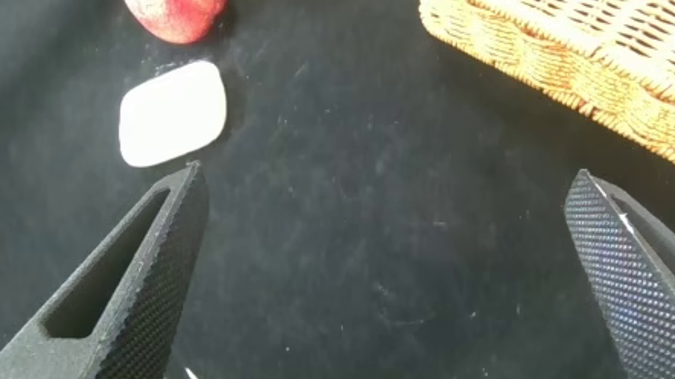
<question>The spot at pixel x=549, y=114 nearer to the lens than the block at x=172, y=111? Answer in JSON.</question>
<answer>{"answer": true}</answer>
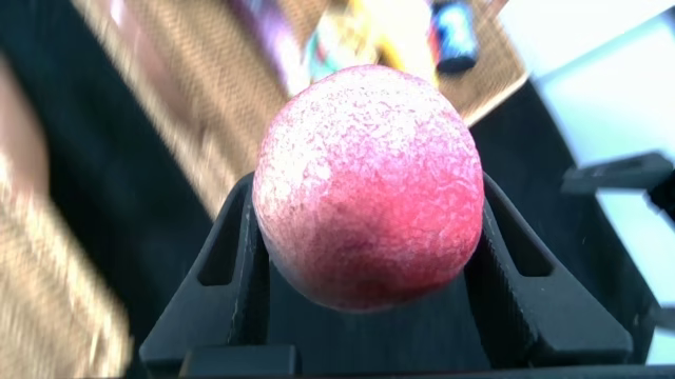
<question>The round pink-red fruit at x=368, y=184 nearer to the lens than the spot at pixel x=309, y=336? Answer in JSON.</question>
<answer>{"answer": true}</answer>
